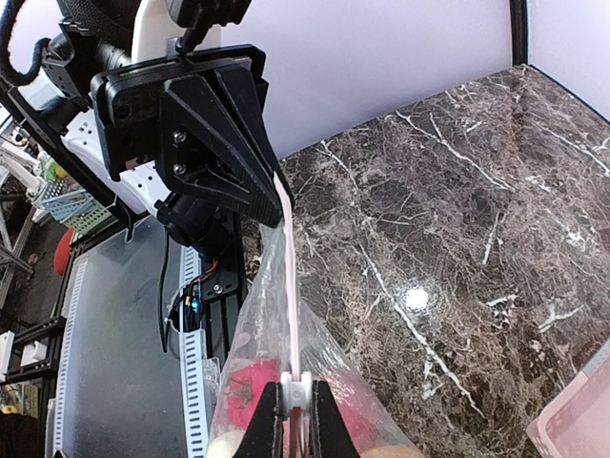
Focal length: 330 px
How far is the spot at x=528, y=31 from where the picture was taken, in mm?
505 mm

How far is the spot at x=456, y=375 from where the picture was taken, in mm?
306 mm

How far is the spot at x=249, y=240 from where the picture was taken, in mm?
542 mm

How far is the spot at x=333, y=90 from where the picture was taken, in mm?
576 mm

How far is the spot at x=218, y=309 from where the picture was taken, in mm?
479 mm

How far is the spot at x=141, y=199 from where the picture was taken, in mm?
427 mm

